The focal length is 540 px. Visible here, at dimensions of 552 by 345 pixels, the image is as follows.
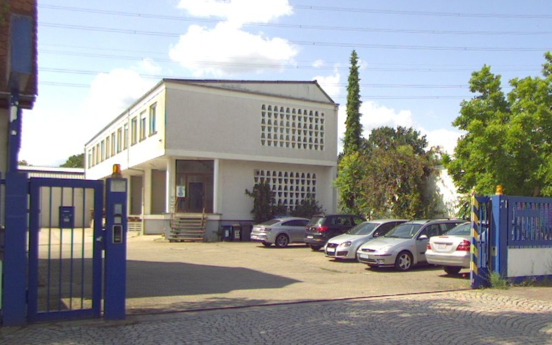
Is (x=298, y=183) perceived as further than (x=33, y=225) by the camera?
Yes

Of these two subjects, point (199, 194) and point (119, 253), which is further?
point (199, 194)

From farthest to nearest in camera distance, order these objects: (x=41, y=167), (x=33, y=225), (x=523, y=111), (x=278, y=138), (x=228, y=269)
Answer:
(x=41, y=167)
(x=278, y=138)
(x=523, y=111)
(x=228, y=269)
(x=33, y=225)

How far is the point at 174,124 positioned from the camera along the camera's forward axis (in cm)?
3018

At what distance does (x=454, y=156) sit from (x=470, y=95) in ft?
9.81

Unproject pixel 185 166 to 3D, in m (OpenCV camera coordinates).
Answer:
(-5.92, -0.34, 35.90)

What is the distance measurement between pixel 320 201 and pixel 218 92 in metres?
9.56

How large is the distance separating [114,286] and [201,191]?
80.6 ft

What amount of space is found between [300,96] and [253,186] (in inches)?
242

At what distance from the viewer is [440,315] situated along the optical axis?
8.06 meters

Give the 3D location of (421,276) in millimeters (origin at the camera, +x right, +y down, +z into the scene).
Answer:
(3680, 2520, 13263)

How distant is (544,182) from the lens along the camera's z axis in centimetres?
1732

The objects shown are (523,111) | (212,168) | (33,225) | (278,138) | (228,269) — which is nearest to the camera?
(33,225)

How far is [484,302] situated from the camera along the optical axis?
905 cm

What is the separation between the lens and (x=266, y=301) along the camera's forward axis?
30.0 feet

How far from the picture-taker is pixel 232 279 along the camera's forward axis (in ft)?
42.3

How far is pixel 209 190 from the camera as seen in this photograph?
36.1m

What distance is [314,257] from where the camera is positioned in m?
19.4

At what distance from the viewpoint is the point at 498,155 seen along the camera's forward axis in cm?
1763

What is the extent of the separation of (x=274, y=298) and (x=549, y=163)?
12.3m

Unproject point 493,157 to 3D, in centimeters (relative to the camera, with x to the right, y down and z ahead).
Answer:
(738, -49, 1783)

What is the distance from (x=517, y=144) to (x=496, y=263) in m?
8.19

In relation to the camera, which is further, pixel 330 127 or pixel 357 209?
pixel 330 127
